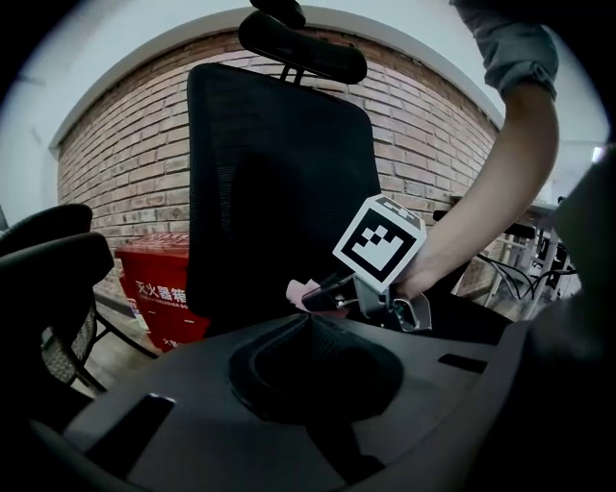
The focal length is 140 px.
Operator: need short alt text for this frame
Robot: Fisheye view of a hand and marker cube near a black office chair
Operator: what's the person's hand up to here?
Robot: Handling a device with a marker cube by an office chair
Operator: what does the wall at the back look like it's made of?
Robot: Brick
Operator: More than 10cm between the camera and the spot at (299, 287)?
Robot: Yes
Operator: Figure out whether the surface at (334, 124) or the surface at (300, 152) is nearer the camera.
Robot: The surface at (300, 152), by the look of it.
